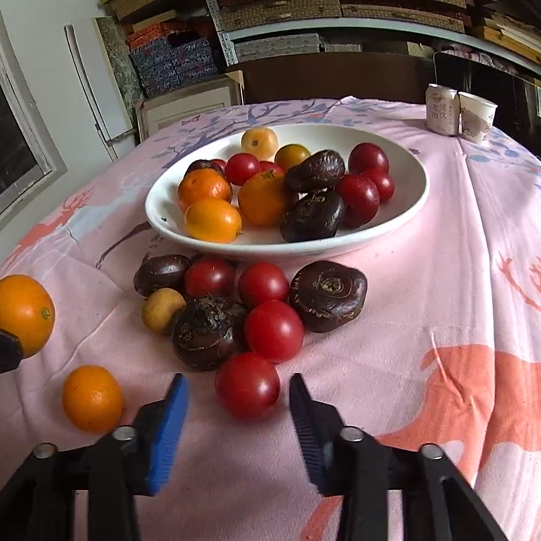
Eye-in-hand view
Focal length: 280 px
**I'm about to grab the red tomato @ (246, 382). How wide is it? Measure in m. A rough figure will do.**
about 0.03 m

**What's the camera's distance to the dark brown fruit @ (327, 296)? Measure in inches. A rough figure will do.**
about 5 in

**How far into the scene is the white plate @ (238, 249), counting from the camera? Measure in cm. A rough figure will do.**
about 15 cm

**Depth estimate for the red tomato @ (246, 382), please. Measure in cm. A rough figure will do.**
about 12 cm

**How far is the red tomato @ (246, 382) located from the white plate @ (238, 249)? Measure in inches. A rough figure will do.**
about 3 in

